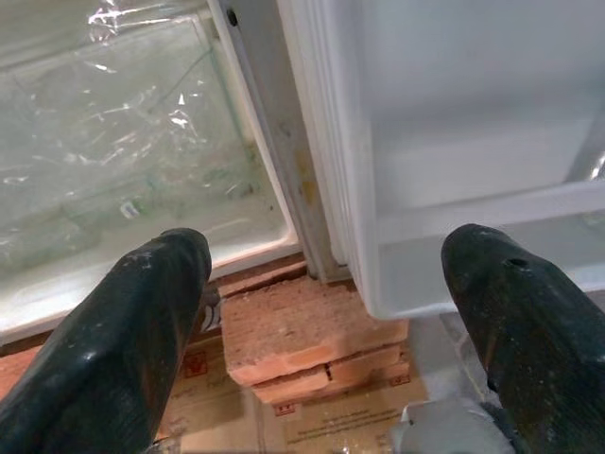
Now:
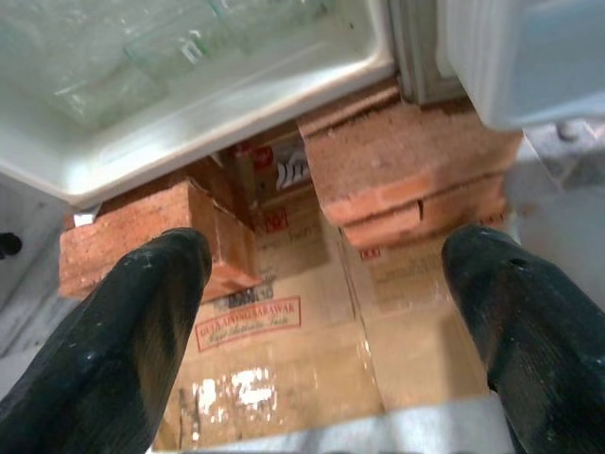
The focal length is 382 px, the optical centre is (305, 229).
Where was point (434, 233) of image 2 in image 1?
[347, 390]
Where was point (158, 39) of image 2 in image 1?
[97, 200]
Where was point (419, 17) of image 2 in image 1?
[311, 225]
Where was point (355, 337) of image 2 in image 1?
out of view
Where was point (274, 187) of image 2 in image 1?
[199, 328]
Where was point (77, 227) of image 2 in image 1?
out of view
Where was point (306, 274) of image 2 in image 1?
[218, 429]
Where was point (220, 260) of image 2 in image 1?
hidden
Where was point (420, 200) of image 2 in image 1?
[326, 365]
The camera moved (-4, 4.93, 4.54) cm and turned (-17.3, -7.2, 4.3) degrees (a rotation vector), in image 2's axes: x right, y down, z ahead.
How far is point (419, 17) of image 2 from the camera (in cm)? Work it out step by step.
Same point in image 1: (311, 225)
Lens distortion: small
With the camera's turn undone = (311, 225) rotated by (17.3, 7.2, -4.3) degrees = (356, 103)
Parallax in y = 103 - 17 = 86 px
Pixels from centre = 103 - 229 = -126 px
Depth = (focal length * move down - pixels from centre * move ahead) / parallax = (382 * 4.93 - (-126) * 4.54) / 86 = (1883.26 - (-572.04)) / 86 = 2455.3 / 86 = 28.6 cm
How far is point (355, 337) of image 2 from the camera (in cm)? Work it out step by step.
Same point in image 1: out of view, so can't triangulate
Depth ~ 54.1 cm
